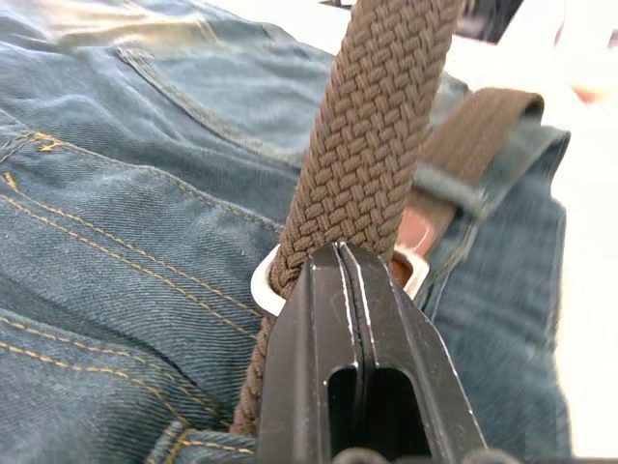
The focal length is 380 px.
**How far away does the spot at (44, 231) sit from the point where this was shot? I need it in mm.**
118 mm

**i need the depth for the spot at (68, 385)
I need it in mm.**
83 mm

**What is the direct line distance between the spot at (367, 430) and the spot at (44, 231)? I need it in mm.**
113 mm

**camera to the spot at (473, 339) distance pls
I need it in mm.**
116 mm

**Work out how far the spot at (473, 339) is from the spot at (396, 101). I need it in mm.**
75 mm

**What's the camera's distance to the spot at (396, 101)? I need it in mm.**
95 mm

